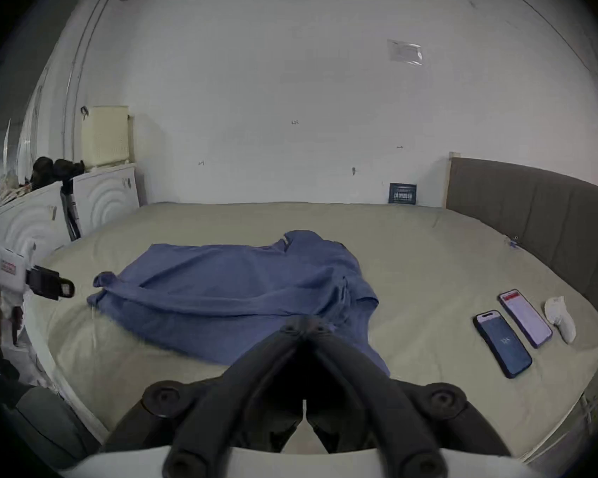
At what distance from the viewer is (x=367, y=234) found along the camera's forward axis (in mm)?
640

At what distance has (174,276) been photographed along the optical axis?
1.385ft

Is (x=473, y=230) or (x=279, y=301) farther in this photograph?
(x=473, y=230)

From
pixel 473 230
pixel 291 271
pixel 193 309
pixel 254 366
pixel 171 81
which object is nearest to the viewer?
pixel 254 366

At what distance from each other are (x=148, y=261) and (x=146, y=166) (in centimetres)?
127.1

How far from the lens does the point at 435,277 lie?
38.8 centimetres

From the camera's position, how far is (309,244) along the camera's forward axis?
520mm

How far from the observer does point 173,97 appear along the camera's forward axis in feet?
3.28

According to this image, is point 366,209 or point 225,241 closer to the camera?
point 225,241

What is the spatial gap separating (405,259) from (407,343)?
10.82 inches

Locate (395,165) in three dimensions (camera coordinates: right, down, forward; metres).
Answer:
(0.562, -0.423, 1.026)

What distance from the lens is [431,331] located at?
0.26m

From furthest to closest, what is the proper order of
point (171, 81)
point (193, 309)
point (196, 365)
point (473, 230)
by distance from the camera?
point (171, 81) → point (473, 230) → point (193, 309) → point (196, 365)

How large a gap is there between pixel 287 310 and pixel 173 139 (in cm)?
144.7

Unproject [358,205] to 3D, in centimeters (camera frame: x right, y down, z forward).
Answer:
(32.2, -17.8, 103.7)

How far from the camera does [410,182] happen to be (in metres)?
1.04

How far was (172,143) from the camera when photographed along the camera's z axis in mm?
1142

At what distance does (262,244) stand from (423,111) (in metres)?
1.17

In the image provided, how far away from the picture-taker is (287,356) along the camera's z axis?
75 millimetres

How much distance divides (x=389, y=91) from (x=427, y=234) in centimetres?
86.5

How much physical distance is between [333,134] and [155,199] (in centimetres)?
142.7

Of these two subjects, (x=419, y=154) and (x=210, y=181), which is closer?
(x=419, y=154)

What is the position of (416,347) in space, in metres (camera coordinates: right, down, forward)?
(0.177, 0.169, 0.244)
